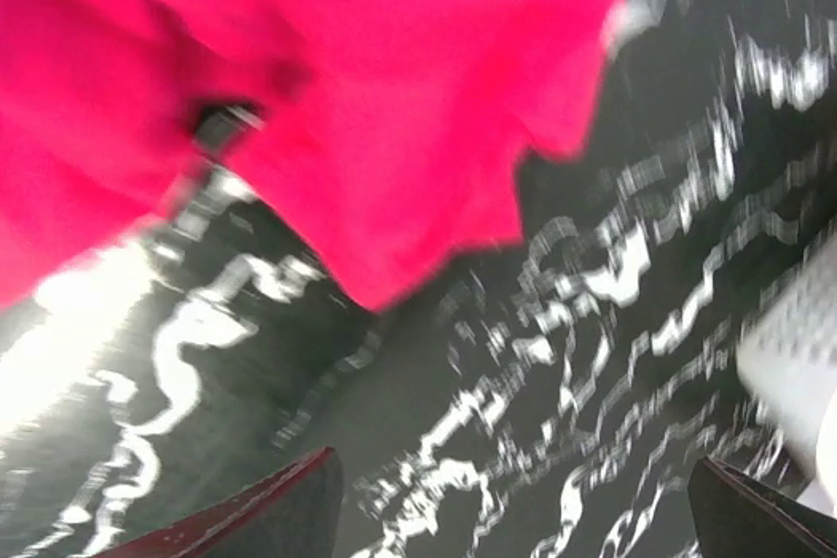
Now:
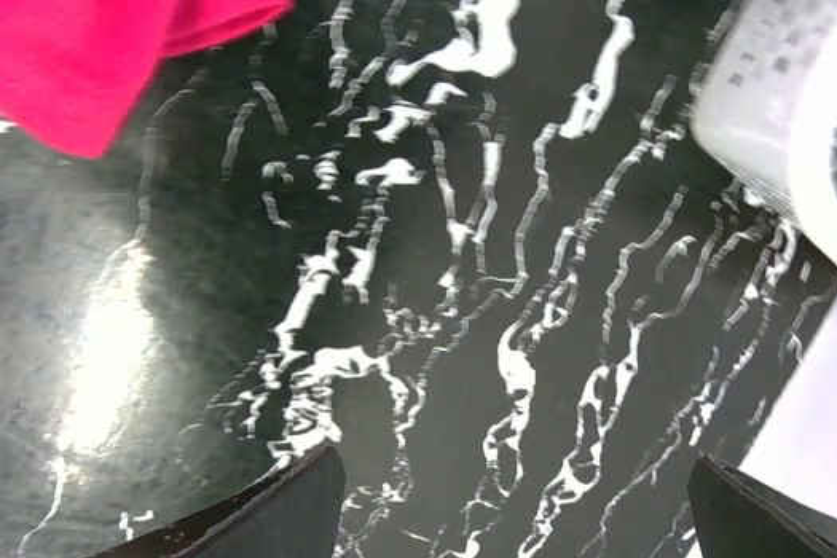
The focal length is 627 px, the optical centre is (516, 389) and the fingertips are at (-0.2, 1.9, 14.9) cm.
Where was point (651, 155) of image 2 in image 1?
[703, 372]
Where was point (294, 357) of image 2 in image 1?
[427, 464]
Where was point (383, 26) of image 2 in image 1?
[564, 256]
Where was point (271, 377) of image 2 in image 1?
[406, 473]
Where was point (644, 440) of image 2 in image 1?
out of view
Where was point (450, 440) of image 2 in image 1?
[509, 548]
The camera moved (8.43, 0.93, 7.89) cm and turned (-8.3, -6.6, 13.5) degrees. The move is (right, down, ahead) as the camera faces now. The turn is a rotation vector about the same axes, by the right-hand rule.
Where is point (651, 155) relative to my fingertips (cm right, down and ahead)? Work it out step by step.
Same point in image 1: (703, 372)
Lens distortion: small
Without the rotation = (703, 372) rotated by (8.3, 6.6, -13.5) degrees = (768, 223)
Shift in x = 768 − 651 = 117 px
Pixels from centre = 768 − 516 = 252 px
Depth = (focal length × move right − pixels from centre × move ahead) / shift = (627 × 8.43 − 252 × 7.89) / 117 = (5285.61 − 1988.28) / 117 = 3297.33 / 117 = 28.2 cm
Right of the camera = (x − centre x) × depth / focal length = (651 − 516) × 28.2 / 627 = 6.1 cm
Down from the camera = (y − centre y) × depth / focal length = (155 − 389) × 28.2 / 627 = -10.5 cm
From the fingertips = (right, down, depth) − fingertips = (6.1, -10.5, 28.2) − (-0.2, 1.9, 14.9) = (6.3, -12.4, 13.3) cm
Is that point where the fingertips would close? no
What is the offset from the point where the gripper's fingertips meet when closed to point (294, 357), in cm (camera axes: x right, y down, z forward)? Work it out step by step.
Same point in image 1: (427, 464)
Lens distortion: small
Without the rotation = (427, 464) rotated by (8.3, 6.6, -13.5) degrees = (509, 383)
Shift in x = 509 − 294 = 215 px
Pixels from centre = 509 − 516 = -7 px
Depth = (focal length × move right − pixels from centre × move ahead) / shift = (627 × 8.43 − (-7) × 7.89) / 215 = (5285.61 − (-55.23)) / 215 = 5340.84 / 215 = 24.8 cm
Right of the camera = (x − centre x) × depth / focal length = (294 − 516) × 24.8 / 627 = -8.8 cm
Down from the camera = (y − centre y) × depth / focal length = (357 − 389) × 24.8 / 627 = -1.3 cm
From the fingertips = (right, down, depth) − fingertips = (-8.8, -1.3, 24.8) − (-0.2, 1.9, 14.9) = (-8.6, -3.2, 9.9) cm
Is that point where the fingertips would close? no
